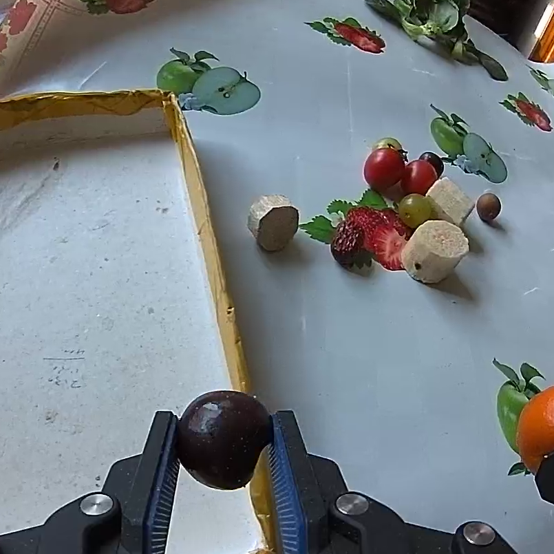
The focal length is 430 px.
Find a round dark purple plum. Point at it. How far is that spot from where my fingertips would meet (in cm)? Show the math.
Where the fingertips would meet: at (222, 425), depth ≈ 13.1 cm
Round dark purple plum: at (223, 447), depth ≈ 10.8 cm
Ahead = object depth − fingertip depth = 10.8 − 13.1 = -2.3 cm
Right of the fingertips ≈ 0.0 cm
Down from the fingertips ≈ 0.0 cm
Total distance = √(ahead² + right² + down²) = √((-2.3)² + 0.0² + 0.0²) = 2.3 cm
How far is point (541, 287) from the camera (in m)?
0.265
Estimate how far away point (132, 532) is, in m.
0.074
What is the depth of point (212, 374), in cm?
20.8
